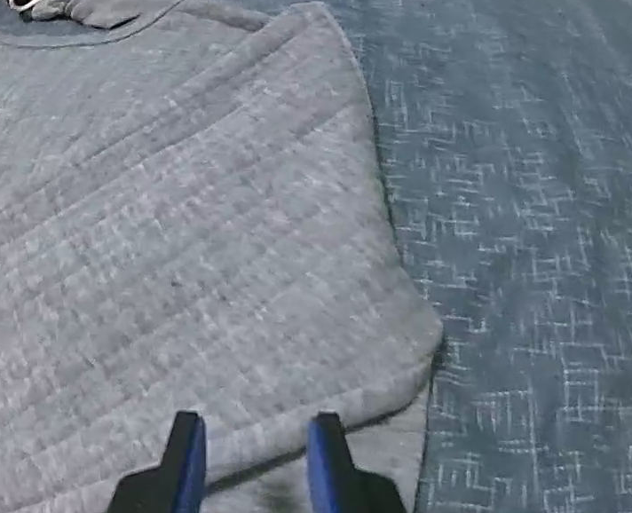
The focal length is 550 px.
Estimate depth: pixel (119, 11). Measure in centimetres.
Relative to the camera, pixel (119, 11) sits at a depth of 37.3 cm.
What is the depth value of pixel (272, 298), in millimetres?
Looking through the camera, pixel (272, 298) is about 197 mm away.
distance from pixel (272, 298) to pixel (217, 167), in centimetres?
The vector from pixel (272, 298) to pixel (217, 167) has a length of 7.2 cm.
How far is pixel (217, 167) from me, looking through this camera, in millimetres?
The camera sees pixel (217, 167) at a depth of 235 mm.
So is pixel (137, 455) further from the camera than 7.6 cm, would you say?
Yep
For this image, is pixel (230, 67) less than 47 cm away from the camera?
Yep
